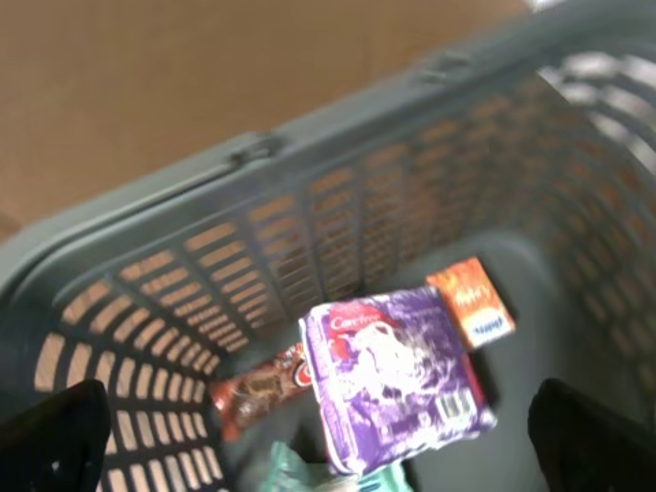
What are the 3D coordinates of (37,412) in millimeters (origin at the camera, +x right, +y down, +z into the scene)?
(-50, 29, 74)

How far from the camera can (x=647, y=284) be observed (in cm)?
34.3

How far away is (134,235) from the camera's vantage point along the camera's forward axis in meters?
0.212

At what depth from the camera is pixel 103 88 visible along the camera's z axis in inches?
16.72

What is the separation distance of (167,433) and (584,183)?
368mm

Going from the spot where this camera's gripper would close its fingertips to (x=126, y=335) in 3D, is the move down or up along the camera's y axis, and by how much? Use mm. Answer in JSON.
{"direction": "down", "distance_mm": 22}

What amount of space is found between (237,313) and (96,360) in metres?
0.112

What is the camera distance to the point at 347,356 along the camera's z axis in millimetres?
325

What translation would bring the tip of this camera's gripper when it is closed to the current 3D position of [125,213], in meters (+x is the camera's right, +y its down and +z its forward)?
(-0.090, -0.049, 0.107)

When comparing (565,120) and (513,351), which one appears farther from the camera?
(513,351)

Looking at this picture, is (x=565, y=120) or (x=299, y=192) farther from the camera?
(x=565, y=120)

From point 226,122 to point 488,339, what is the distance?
31.0 cm

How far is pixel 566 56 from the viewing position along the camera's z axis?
0.255 metres

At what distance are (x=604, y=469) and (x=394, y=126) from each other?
0.191m

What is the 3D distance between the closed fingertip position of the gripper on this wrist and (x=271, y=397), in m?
0.307

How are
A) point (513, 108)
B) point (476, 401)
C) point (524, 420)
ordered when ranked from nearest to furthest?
point (513, 108) → point (476, 401) → point (524, 420)

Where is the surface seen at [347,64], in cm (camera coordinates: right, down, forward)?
(1.9, -17.7, 43.4)

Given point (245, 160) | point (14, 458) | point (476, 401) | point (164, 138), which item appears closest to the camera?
point (14, 458)

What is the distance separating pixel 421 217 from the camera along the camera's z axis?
35.0 cm

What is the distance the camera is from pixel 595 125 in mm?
309

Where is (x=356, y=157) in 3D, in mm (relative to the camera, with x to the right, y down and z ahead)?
(15, -48, 241)

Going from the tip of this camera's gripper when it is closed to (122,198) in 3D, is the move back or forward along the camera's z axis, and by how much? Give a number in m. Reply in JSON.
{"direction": "forward", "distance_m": 0.108}

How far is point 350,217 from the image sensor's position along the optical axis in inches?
11.65

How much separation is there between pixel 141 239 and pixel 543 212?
347 mm

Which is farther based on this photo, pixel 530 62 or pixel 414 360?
pixel 414 360

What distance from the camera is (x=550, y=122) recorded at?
307 millimetres

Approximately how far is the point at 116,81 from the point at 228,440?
352 millimetres
